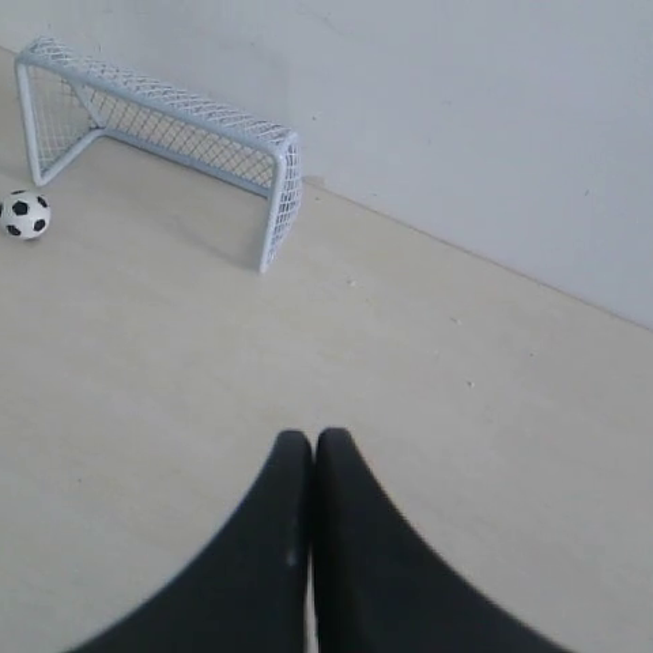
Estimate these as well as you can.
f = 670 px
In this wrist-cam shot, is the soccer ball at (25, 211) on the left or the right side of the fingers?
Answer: left
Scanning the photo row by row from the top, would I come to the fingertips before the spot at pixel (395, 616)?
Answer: yes
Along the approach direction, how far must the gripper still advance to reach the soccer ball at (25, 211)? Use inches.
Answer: around 15.0 inches
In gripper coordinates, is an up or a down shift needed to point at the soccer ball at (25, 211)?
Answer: down
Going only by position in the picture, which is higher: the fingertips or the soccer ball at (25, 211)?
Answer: the soccer ball at (25, 211)
